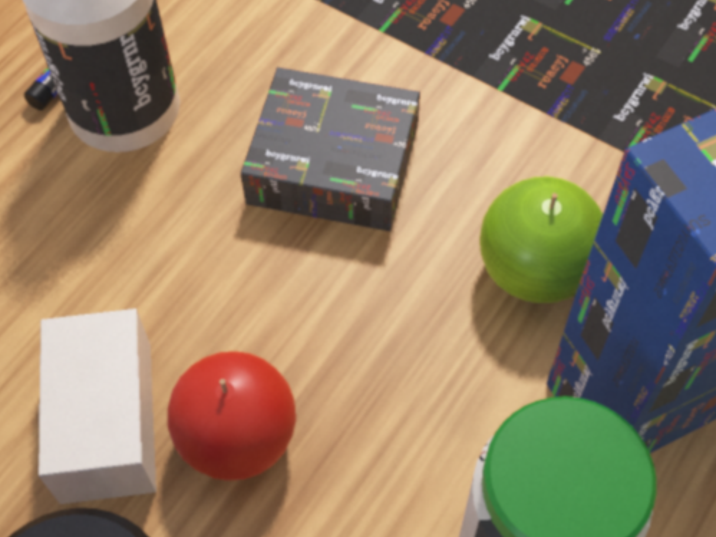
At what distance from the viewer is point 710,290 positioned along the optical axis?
1.225 ft

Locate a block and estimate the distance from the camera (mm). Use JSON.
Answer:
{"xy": [96, 407], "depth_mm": 506}

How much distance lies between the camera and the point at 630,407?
46.8 cm

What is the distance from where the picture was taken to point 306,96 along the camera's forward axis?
2.002 feet

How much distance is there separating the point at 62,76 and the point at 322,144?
0.465 feet

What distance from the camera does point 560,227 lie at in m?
0.532

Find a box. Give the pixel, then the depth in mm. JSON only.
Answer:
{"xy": [332, 148], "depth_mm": 592}

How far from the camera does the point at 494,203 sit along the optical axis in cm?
55.7

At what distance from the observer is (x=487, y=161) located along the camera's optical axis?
62.4 cm

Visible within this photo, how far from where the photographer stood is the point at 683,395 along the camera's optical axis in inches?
18.60

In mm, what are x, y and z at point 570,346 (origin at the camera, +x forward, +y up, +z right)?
(503, -36, 97)

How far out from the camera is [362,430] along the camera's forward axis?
21.34 inches

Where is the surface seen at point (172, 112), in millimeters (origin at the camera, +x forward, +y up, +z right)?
(635, 90, -107)
